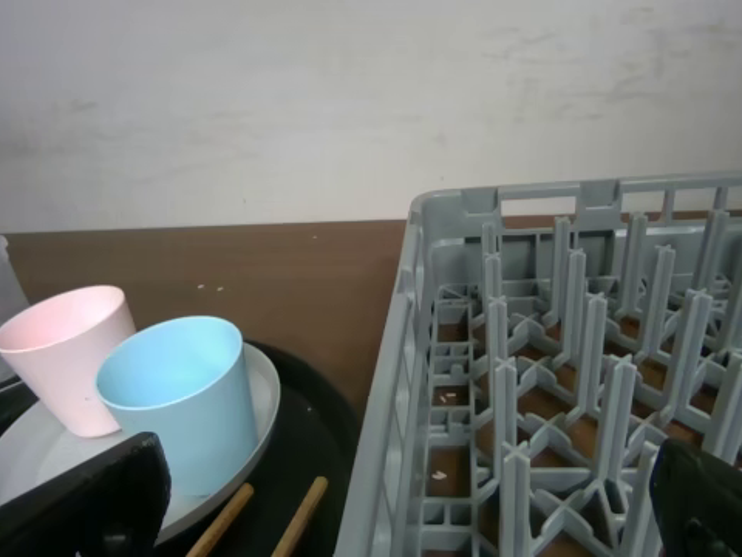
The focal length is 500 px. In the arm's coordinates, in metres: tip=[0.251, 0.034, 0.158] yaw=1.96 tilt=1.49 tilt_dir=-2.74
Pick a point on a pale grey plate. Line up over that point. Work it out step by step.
Pale grey plate: at (37, 451)
Going straight down, the gripper lands: below the image
Error right in the image: about -0.268 m
Error up in the image: about 0.171 m
Image right, in the arm's axes = (cos(yaw), sin(yaw)) = (cos(1.96), sin(1.96)) = (-0.379, 0.925)
Image up, in the arm's axes = (-sin(yaw), cos(yaw)) = (-0.925, -0.379)
Move = error right * image right + error up * image up = -0.268 * (-0.379, 0.925) + 0.171 * (-0.925, -0.379) = (-0.057, -0.313) m
New position = tip + move = (0.251, 0.034) + (-0.057, -0.313) = (0.194, -0.279) m
Distance to move = sqrt((-0.057)^2 + (-0.313)^2) = 0.318 m
Lined up before moving (within 0.02 m)? 0.318 >= 0.02, so no
